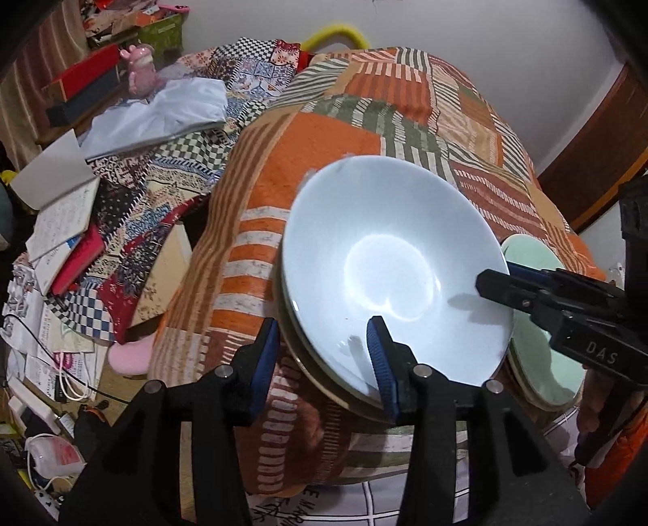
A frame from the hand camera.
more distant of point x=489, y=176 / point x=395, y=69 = Point x=395, y=69.
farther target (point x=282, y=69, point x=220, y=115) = Point x=282, y=69.
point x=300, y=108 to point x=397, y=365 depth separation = 0.218 m.
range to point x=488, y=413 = 0.054 m.
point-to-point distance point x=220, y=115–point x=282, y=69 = 0.473 m.
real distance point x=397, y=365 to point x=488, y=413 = 0.039 m.
